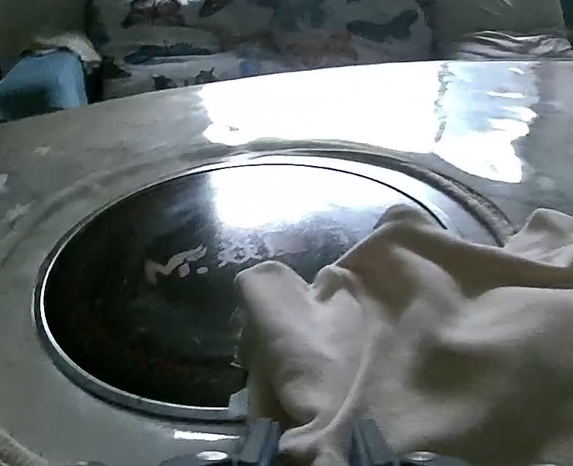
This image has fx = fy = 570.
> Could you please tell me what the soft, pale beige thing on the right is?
It is a piece of cloth, possibly a garment.
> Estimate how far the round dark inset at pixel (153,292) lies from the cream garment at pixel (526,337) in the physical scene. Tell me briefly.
7.4 inches or so.
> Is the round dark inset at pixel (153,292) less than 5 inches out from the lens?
no
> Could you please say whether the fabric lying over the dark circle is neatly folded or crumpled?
It is crumpled, with loose folds and raised peaks.
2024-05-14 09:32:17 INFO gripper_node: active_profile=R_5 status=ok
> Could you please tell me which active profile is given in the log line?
The active profile is R_5.
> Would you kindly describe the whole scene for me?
A glossy grey surface with a dark, shiny round inset fills most of the view, and a cream cloth lies over its right side. Bright light reflects off the surface, and patterned fabric and something blue can be seen in the background. The tips of the gripper show at the bottom edge.
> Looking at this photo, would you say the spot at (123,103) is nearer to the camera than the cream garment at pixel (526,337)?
no
